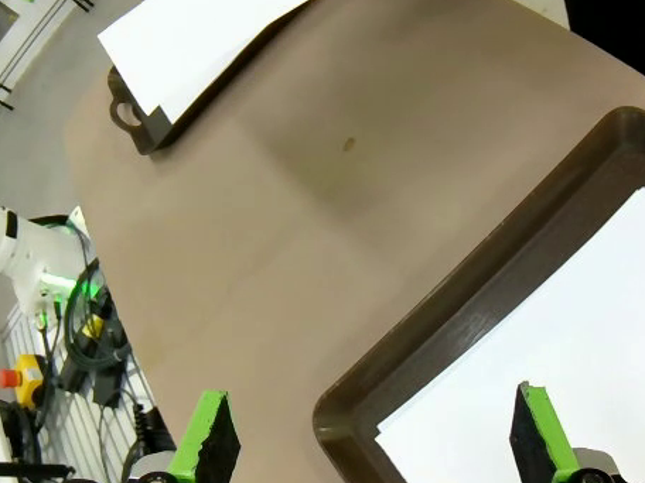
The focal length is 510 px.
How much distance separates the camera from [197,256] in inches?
23.18

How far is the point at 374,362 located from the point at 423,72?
0.987ft

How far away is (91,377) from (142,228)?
0.359 m

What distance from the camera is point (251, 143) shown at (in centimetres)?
60.3

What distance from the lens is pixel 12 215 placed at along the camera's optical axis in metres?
0.823

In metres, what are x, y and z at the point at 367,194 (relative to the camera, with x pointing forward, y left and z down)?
(0.494, -0.043, -0.046)

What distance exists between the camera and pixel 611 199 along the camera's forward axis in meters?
0.364

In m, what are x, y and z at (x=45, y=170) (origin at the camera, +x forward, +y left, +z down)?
(2.955, 1.797, -0.458)

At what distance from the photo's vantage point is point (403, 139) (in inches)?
19.44

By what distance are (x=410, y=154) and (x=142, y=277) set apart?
0.374m

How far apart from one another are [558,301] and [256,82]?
0.462 meters

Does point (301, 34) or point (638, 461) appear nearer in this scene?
point (638, 461)

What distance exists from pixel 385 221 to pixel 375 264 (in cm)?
4.3

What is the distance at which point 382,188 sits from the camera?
487 mm

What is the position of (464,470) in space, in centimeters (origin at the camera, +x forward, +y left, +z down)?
(35.6, -10.7, 17.8)

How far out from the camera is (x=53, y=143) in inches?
119.07

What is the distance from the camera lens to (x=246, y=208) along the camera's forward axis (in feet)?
1.875

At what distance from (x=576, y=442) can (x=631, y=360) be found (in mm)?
73

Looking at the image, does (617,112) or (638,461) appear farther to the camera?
(617,112)

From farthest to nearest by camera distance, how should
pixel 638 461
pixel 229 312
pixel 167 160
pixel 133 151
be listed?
pixel 133 151, pixel 167 160, pixel 229 312, pixel 638 461

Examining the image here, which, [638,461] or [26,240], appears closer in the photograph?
[638,461]

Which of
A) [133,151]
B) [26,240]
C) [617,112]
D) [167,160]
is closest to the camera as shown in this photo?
[617,112]

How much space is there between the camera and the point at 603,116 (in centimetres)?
39.3
